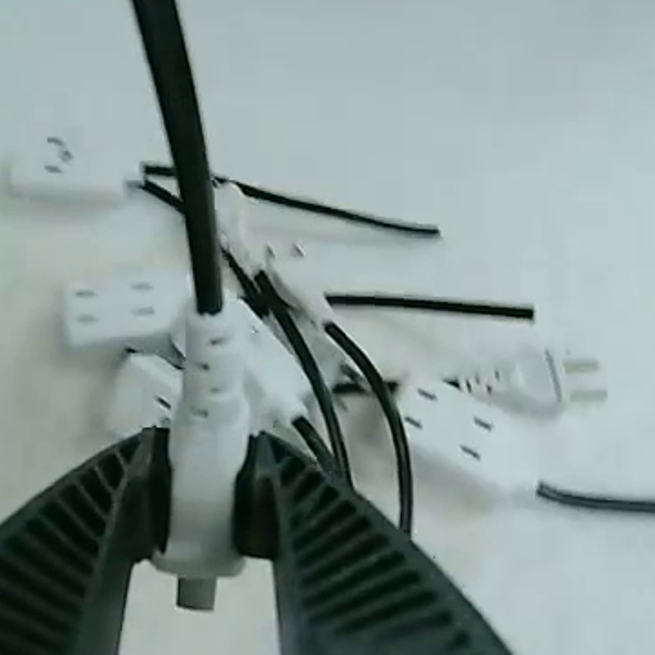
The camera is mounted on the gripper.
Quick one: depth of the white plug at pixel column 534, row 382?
31.2 centimetres
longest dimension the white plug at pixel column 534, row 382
5.2 centimetres
